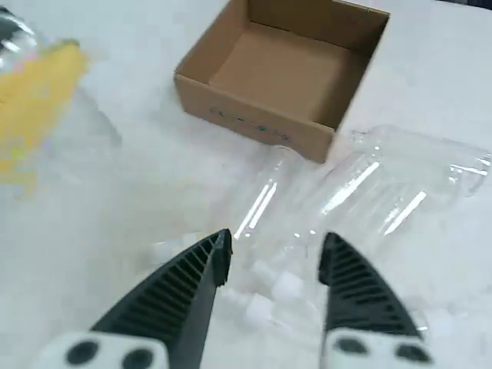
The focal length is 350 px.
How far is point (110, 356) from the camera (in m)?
0.069
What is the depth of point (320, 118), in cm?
35.2
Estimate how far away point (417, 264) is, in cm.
28.2
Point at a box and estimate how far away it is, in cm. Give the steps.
Location: (284, 69)
Edges: (206, 30), (355, 90)
Span in the image = √((355 − 206)² + (90 − 30)²) = 161 px
Real span ≈ 16.5 cm
Distance from the camera = focal length × real span ÷ span in the image = 350 × 16.5 ÷ 161 = 35.9 cm
